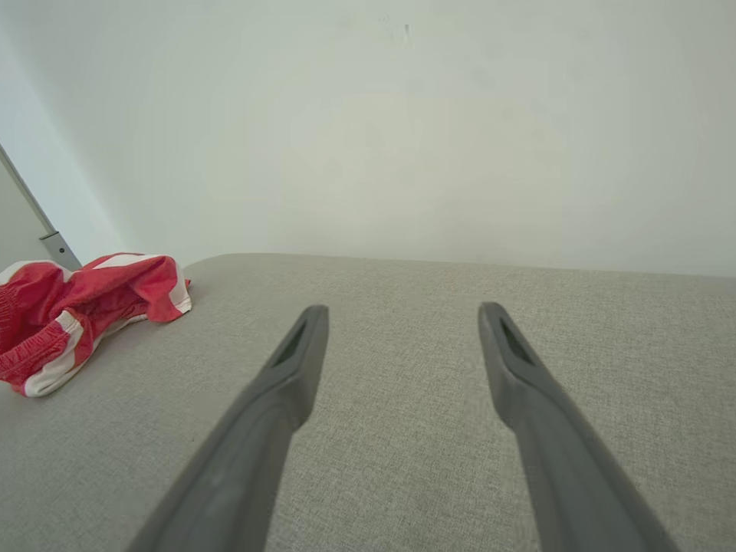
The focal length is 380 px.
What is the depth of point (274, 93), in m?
0.572
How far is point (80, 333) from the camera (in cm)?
36.1
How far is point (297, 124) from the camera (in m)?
0.582
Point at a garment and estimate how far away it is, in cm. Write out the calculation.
Pixel: (31, 320)
Edge pixels: (37, 261), (91, 354)
Apparent span = √((91 − 37)² + (354 − 261)²) = 108 px
Actual span ≈ 10.4 cm
Distance = focal length × actual span / apparent span = 380 × 10.4 / 108 = 36.6 cm
